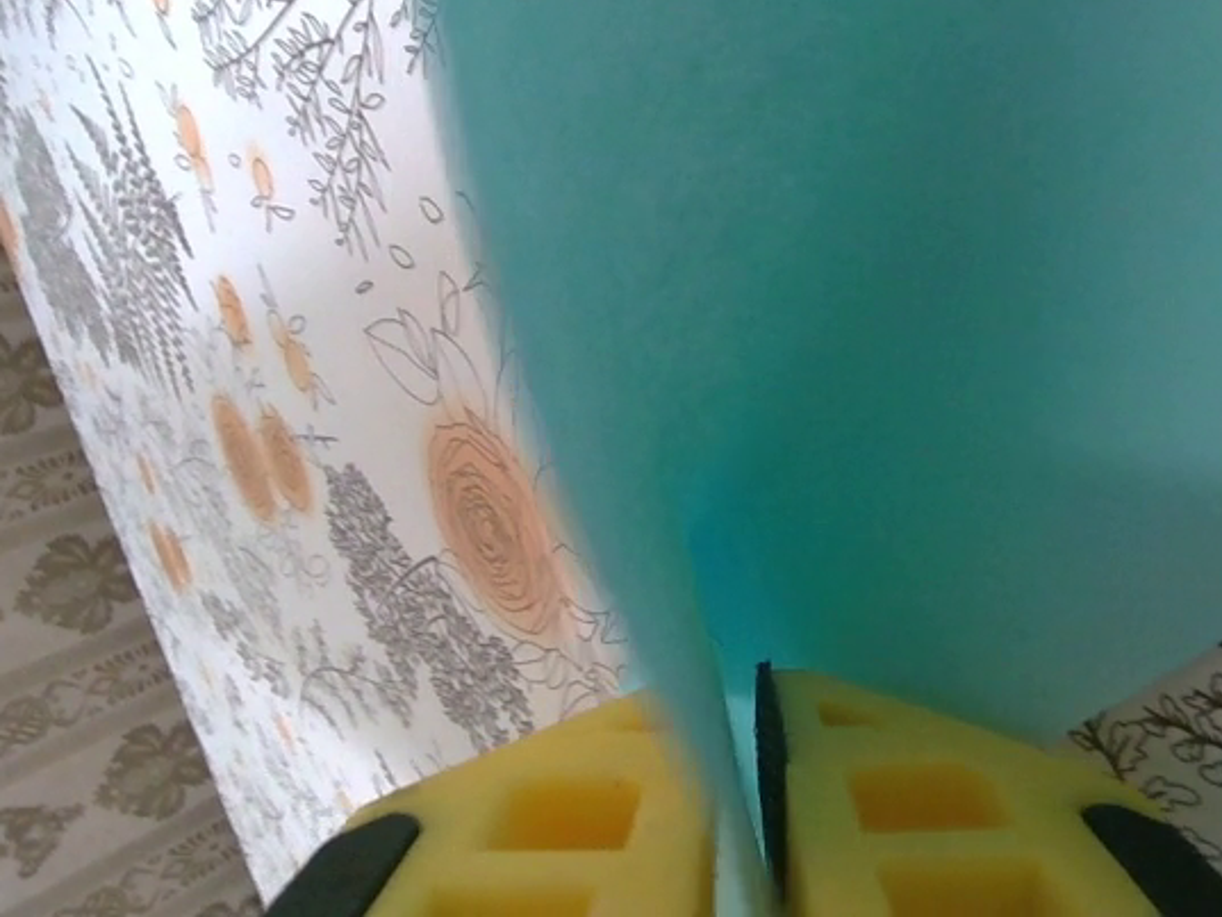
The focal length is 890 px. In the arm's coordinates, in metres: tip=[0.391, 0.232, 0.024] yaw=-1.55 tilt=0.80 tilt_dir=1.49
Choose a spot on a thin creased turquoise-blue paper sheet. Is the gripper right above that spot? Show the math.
Thin creased turquoise-blue paper sheet: at (963, 189)
Spot straight below the gripper: (788, 678)
Gap right in the picture: about 0.017 m
Gap up in the picture: about 0.055 m
Picture right, in the arm's axes = (cos(yaw), sin(yaw)) = (cos(-1.55), sin(-1.55)) = (0.021, -1.000)
Picture up, in the arm's axes = (-sin(yaw), cos(yaw)) = (1.000, 0.021)
Move = gap right * picture right + gap up * picture up = 0.017 * (0.021, -1.000) + 0.055 * (1.000, 0.021) = (0.055, -0.016) m
New position = tip + move = (0.391, 0.232) + (0.055, -0.016) = (0.446, 0.216) m
Distance to move = sqrt(0.055^2 + (-0.016)^2) = 0.057 m
Lined up (within 0.02 m)? 0.057 >= 0.02, so no
